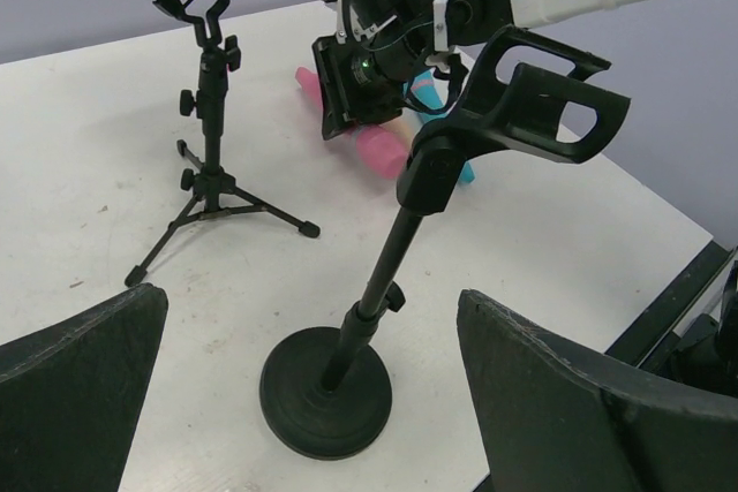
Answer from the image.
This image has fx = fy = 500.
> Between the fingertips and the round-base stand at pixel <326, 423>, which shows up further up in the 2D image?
the fingertips
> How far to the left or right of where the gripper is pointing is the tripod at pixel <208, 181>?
11.0 centimeters left
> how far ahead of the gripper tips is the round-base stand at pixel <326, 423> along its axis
6.0 centimeters
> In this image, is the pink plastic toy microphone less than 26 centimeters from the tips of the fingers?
no
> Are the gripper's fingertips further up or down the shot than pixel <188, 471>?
up
